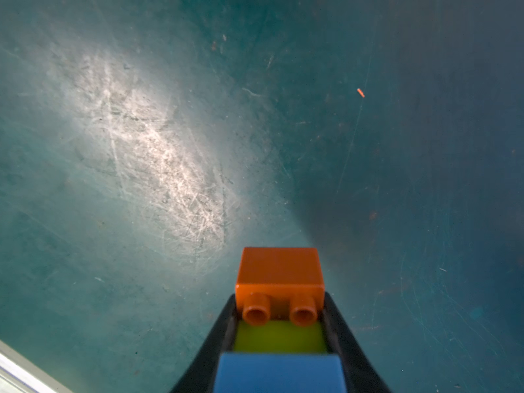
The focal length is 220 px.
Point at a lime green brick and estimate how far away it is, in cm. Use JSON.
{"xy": [280, 336], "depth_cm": 7.7}
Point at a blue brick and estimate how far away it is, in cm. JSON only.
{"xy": [278, 372], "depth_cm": 5.8}
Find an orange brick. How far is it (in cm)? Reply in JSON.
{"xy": [280, 269], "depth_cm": 8.4}
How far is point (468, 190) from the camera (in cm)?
15.6
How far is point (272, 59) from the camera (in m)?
0.122
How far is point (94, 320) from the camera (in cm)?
16.7
